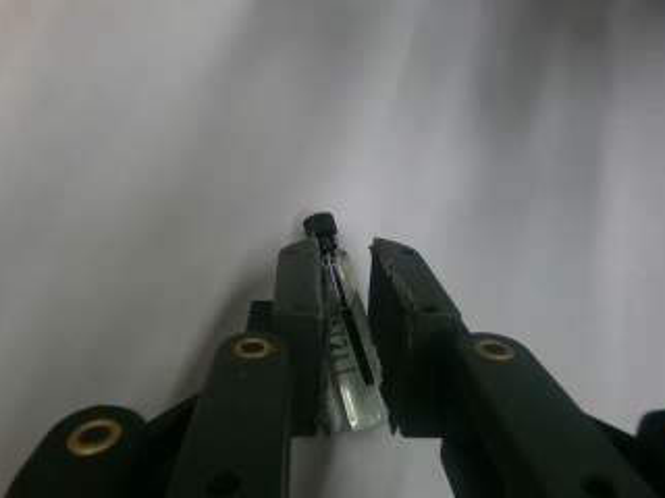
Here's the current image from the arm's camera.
farther one between pixel x=134, y=220 and pixel x=580, y=160	pixel x=580, y=160
farther object (pixel x=410, y=108 | pixel x=179, y=320)	pixel x=410, y=108
range to pixel x=171, y=339	4.2 inches
